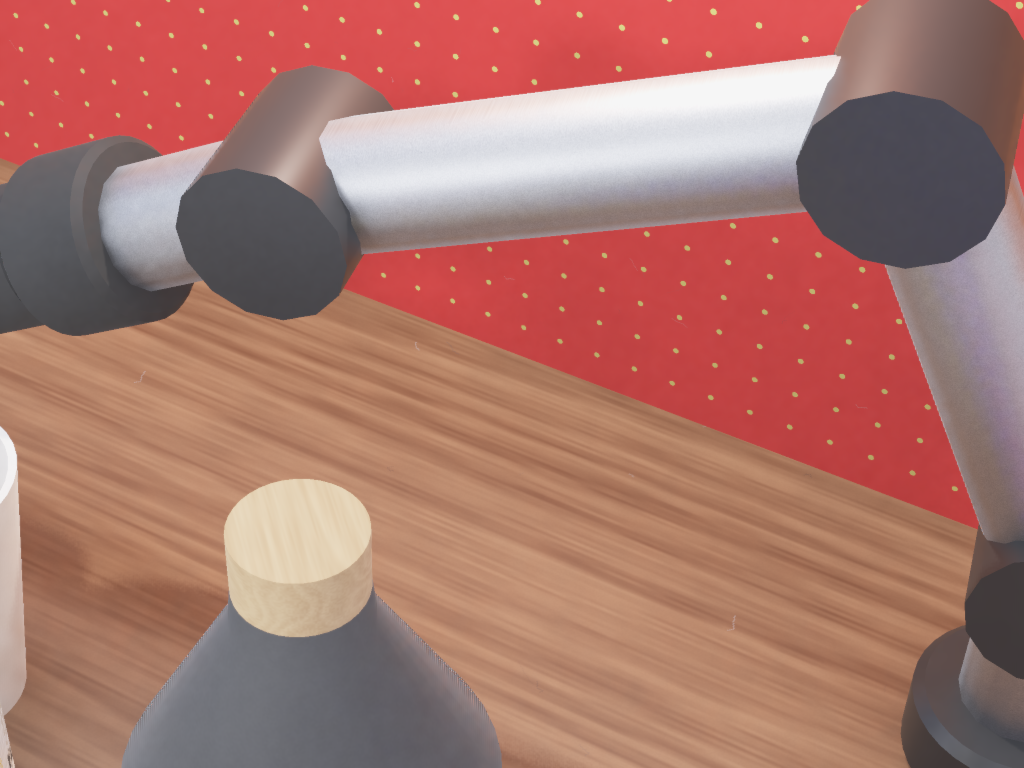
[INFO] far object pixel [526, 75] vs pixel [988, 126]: pixel [526, 75]
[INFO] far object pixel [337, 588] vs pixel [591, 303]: pixel [591, 303]
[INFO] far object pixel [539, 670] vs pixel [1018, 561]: pixel [539, 670]
